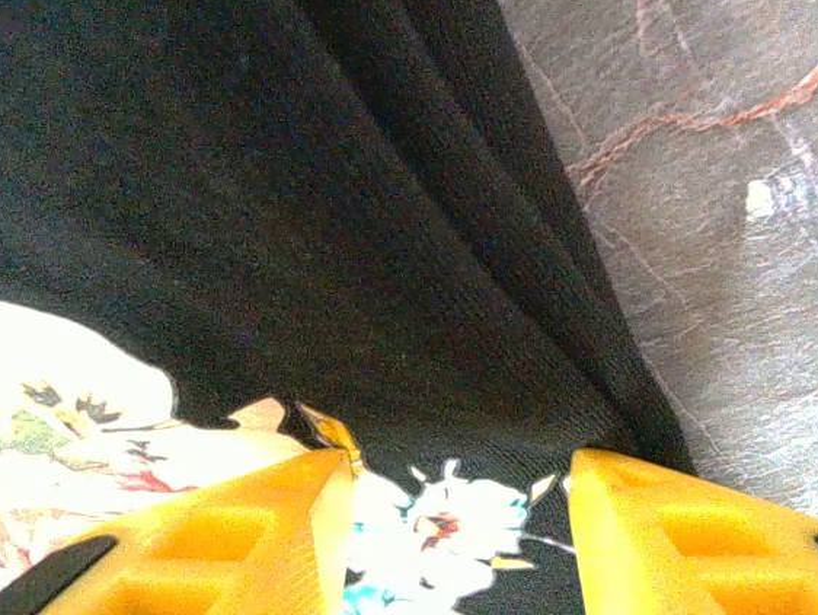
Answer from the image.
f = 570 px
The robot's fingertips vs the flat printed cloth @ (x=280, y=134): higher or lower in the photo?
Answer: lower
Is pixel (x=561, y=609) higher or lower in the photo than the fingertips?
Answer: lower
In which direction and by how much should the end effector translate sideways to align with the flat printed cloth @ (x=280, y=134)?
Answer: left: 0.9 inches
